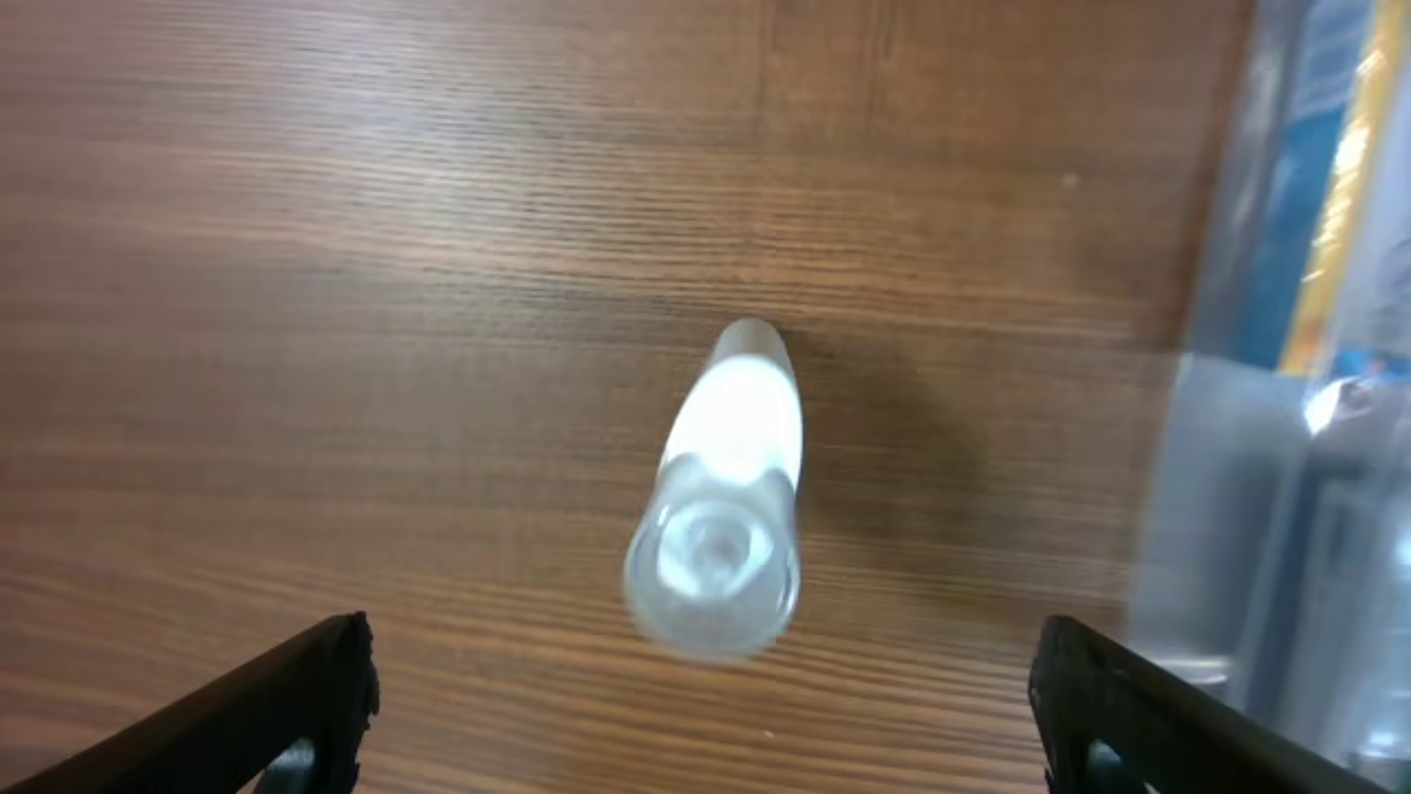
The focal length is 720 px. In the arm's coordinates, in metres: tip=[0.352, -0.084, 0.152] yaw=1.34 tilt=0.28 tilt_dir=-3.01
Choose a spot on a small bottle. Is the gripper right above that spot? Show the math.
Small bottle: at (713, 554)
Where the gripper would land: (716, 577)
Offset right in the picture ≈ -0.001 m
Offset up in the picture ≈ 0.004 m
Picture right, in the arm's axes = (cos(yaw), sin(yaw)) = (cos(1.34), sin(1.34)) = (0.229, 0.973)
Picture up, in the arm's axes = (-sin(yaw), cos(yaw)) = (-0.973, 0.229)
Move = offset right × picture right + offset up × picture up = -0.001 × (0.229, 0.973) + 0.004 × (-0.973, 0.229) = (-0.004, 0.000) m
New position = tip + move = (0.352, -0.084) + (-0.004, 0.000) = (0.348, -0.084) m
Length of the move = √((-0.004)² + 0.000²) = 0.004 m
Lined up (within 0.02 m)? 0.004 < 0.02, so yes
